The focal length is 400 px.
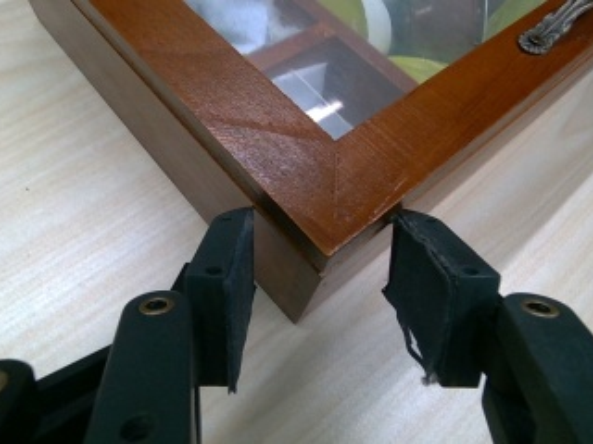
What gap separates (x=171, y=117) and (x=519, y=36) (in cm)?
10.2

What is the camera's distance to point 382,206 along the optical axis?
87 mm

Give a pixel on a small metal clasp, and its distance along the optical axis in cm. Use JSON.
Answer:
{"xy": [558, 21], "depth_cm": 12.0}

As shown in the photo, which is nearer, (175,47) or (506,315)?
(506,315)

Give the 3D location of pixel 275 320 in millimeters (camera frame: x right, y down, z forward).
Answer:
(-8, 35, 141)

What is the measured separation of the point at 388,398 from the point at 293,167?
9.0cm

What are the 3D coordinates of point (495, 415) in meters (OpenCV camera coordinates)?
(0.034, 0.033, 0.069)

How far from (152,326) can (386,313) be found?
3.98 inches

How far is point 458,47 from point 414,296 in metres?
0.124

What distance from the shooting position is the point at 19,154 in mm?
159

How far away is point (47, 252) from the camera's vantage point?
142mm

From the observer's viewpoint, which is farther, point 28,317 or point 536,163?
point 536,163

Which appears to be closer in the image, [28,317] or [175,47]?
[175,47]

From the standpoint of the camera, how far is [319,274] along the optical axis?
0.288ft

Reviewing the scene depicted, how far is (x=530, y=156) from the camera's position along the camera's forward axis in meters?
0.191

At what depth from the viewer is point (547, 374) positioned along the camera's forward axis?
5.4 centimetres

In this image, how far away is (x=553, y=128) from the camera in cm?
20.1

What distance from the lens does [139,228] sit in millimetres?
150
